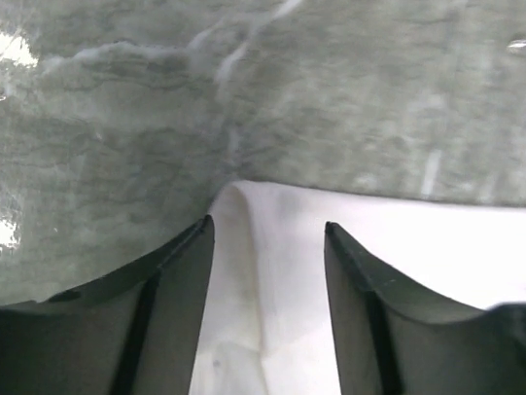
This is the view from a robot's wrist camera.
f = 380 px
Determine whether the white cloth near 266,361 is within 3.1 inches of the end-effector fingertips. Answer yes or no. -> no
